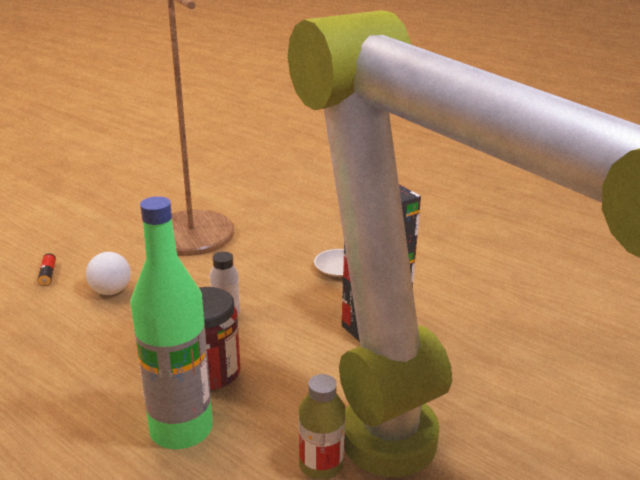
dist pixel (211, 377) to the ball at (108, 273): 277 mm
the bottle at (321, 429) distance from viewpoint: 734 mm
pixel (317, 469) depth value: 763 mm
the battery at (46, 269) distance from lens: 1111 mm
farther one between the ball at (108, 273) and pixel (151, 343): the ball at (108, 273)
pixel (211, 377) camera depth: 879 mm
